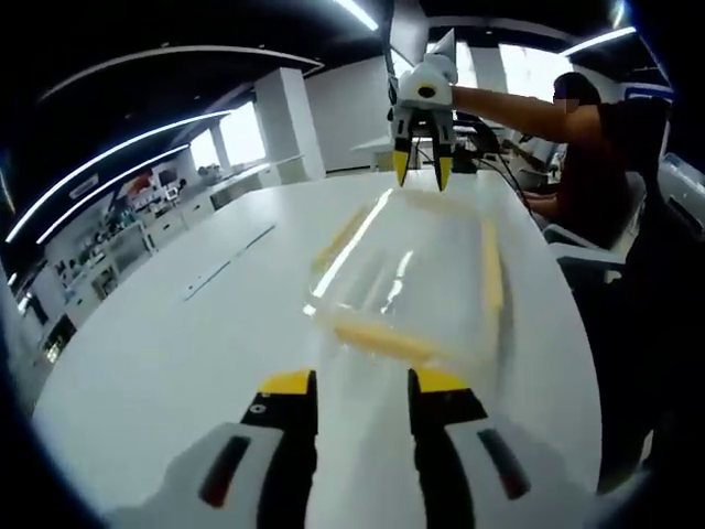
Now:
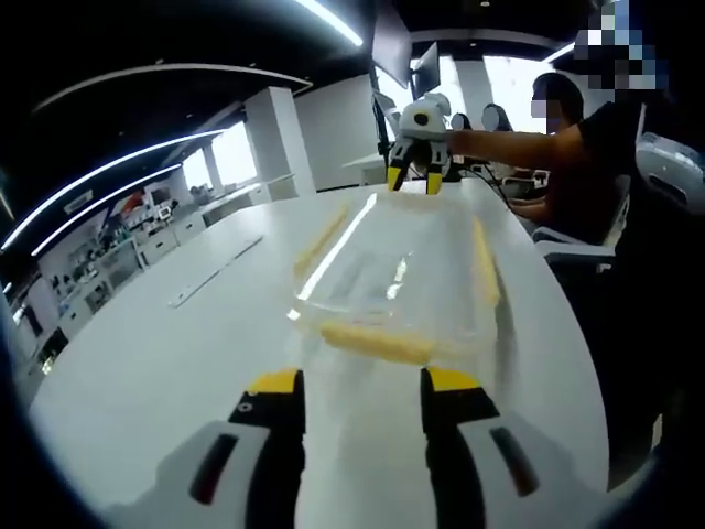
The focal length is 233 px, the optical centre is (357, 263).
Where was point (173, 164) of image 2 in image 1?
[180, 145]
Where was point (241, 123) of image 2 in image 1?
[250, 104]
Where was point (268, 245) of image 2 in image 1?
[279, 234]
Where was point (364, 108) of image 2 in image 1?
[376, 91]
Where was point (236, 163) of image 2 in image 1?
[245, 143]
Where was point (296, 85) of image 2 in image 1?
[307, 66]
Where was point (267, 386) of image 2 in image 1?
on the gripper
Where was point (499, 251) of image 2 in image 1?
[511, 255]
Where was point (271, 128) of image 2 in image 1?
[281, 109]
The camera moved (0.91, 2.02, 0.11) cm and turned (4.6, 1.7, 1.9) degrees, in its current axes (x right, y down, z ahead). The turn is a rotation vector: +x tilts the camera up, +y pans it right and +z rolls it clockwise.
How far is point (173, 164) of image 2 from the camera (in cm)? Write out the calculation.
Match in image 1: (180, 145)
Lens distortion: too large to triangulate
Depth ≈ 486.6 cm
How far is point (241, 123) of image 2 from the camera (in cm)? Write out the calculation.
Match in image 1: (250, 104)
Lens distortion: too large to triangulate
Depth ≈ 437.3 cm
